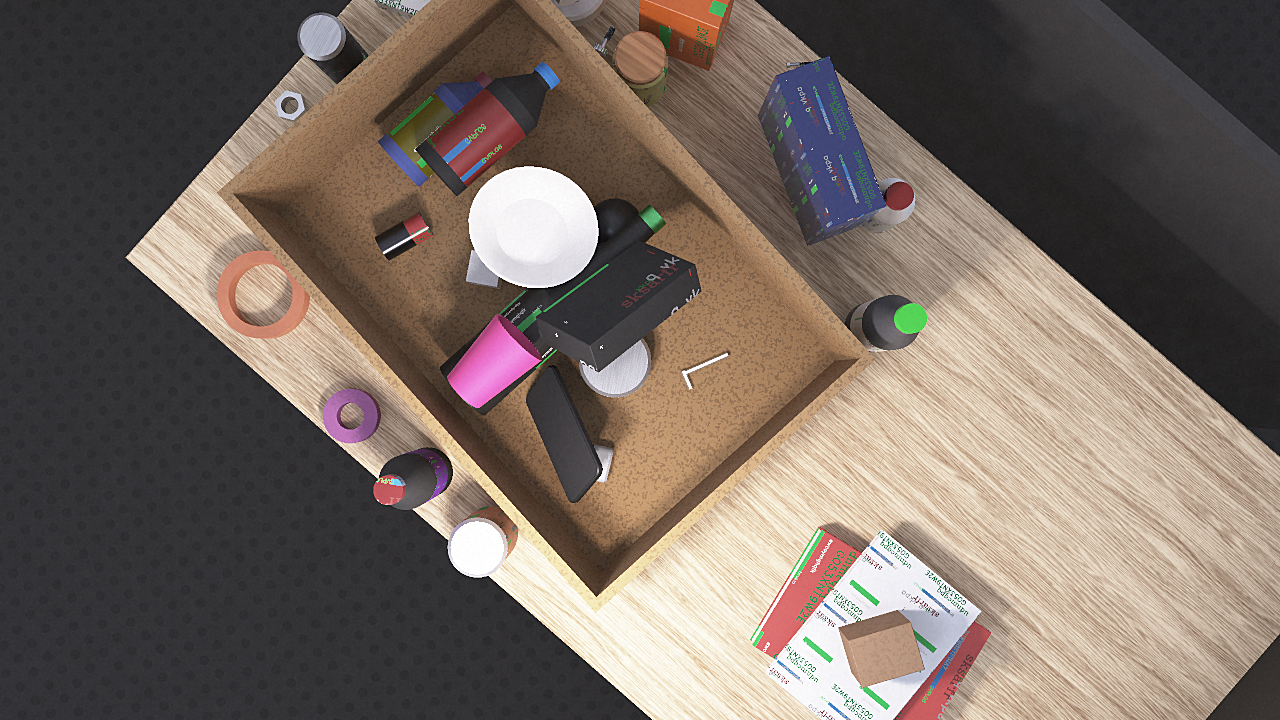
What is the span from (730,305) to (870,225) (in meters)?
0.189

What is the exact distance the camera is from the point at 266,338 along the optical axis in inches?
56.91

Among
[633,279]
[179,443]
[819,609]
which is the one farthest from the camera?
[179,443]

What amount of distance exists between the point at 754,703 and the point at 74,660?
1.319m

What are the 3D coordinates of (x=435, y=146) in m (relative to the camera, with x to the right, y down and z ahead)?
(-0.225, -0.235, 1.341)

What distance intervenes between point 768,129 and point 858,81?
0.595m

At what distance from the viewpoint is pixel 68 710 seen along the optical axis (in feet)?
6.984

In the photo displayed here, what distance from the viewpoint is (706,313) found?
1457 mm

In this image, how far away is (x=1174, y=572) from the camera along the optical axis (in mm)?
1455

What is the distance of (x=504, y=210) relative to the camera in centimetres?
136.5

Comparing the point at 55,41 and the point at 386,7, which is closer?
the point at 386,7

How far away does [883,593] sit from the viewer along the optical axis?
141.1 centimetres

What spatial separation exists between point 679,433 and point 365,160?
499 millimetres

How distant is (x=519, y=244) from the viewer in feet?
4.456

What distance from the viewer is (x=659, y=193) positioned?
4.785 feet

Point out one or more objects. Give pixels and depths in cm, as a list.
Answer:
- box (619,305): 128.6 cm

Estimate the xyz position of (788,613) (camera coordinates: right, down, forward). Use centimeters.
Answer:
(17.4, 29.7, 142.6)

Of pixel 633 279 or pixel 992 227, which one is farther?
pixel 992 227
